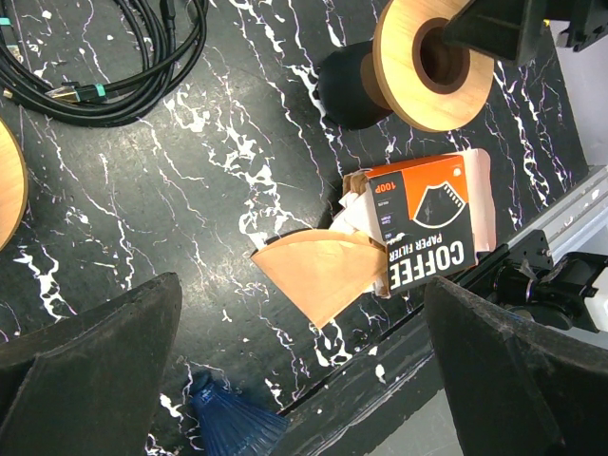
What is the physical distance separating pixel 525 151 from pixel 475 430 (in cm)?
58.3

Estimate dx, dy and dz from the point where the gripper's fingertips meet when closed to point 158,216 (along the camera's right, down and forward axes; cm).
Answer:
(-13.8, -3.0, 24.3)

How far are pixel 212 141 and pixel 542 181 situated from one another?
49.4 cm

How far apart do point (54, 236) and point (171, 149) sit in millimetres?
128

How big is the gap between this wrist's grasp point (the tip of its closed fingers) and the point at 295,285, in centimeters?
29.8

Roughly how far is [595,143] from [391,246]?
1.513 feet

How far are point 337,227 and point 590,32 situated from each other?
270 mm

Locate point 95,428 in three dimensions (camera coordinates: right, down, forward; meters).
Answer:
(-0.046, 0.045, 0.091)

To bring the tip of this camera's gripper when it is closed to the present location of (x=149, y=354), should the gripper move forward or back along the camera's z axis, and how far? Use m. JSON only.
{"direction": "back", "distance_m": 0.029}

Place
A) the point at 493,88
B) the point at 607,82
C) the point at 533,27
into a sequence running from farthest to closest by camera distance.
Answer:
the point at 607,82 > the point at 493,88 > the point at 533,27

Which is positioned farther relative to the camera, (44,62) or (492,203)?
(492,203)

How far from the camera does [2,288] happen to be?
0.346 metres

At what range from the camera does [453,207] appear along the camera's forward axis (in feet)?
1.545

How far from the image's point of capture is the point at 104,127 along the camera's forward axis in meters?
0.368

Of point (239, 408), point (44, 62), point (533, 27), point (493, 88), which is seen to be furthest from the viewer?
point (493, 88)

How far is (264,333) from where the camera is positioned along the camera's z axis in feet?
1.463

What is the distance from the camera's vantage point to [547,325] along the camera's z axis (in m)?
0.488

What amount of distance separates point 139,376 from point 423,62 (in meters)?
0.325

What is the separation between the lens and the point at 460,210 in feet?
1.558

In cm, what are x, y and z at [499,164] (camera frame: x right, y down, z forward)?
(27.3, -8.8, 57.0)

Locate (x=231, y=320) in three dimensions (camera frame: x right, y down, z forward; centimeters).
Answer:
(-7.6, 9.7, 43.0)

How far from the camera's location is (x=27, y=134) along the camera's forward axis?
345 mm

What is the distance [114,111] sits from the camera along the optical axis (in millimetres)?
350

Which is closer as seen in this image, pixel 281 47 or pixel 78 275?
pixel 78 275

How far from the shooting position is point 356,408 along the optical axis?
50.5 cm

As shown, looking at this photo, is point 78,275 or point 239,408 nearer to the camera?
point 78,275

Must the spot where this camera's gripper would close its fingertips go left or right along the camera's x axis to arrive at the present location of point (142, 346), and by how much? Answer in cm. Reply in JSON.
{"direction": "left", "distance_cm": 4.5}
